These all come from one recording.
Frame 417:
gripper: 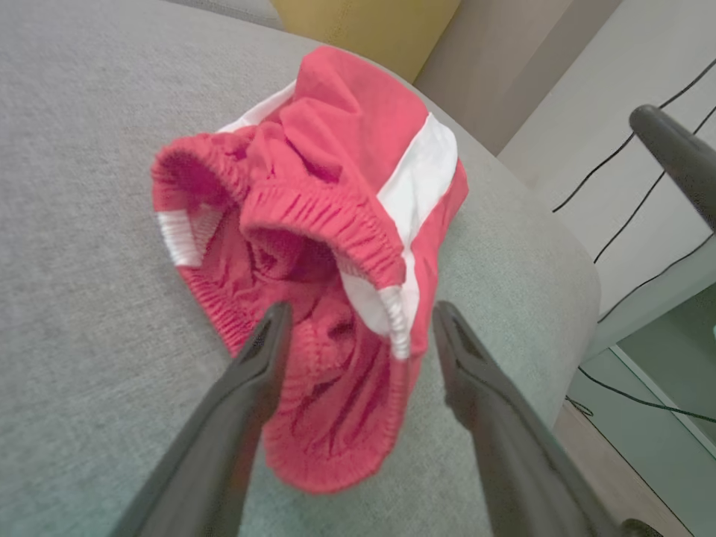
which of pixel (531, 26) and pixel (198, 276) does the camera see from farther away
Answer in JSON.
{"answer": "pixel (531, 26)"}
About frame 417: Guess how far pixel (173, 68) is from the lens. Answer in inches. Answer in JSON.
{"answer_in": 9.0}
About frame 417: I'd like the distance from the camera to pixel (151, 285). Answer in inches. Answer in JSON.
{"answer_in": 5.1}
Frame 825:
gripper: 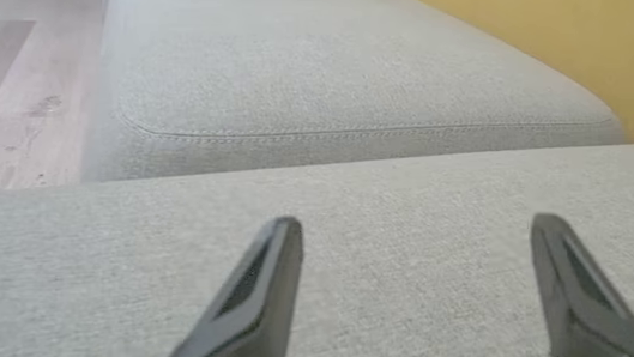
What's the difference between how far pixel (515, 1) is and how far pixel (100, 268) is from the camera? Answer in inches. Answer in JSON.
{"answer_in": 26.0}
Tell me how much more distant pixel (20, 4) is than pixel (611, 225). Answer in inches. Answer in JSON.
{"answer_in": 79.6}
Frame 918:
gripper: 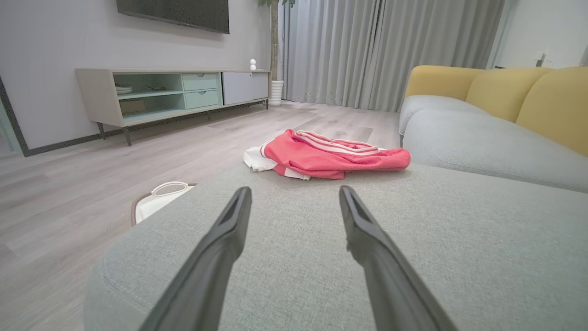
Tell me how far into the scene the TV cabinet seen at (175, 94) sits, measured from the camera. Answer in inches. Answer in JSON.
{"answer_in": 73.7}
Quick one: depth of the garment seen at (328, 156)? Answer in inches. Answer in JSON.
{"answer_in": 15.1}
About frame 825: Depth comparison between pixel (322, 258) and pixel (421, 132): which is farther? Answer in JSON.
{"answer": "pixel (421, 132)"}
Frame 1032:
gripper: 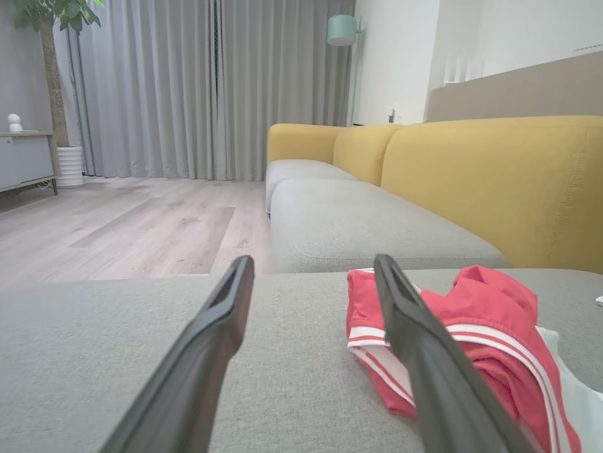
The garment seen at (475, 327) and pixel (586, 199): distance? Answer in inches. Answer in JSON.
{"answer_in": 27.2}
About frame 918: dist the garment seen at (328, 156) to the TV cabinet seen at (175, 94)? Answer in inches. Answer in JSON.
{"answer_in": 76.4}
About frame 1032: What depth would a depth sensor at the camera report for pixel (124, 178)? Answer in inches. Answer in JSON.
{"answer_in": 132.9}
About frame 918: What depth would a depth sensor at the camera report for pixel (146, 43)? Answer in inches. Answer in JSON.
{"answer_in": 70.5}
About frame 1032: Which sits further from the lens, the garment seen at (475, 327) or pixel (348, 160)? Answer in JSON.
{"answer": "pixel (348, 160)"}
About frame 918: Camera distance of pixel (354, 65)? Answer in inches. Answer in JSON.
{"answer_in": 134.9}
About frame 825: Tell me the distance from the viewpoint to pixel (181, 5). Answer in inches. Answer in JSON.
{"answer_in": 31.6}
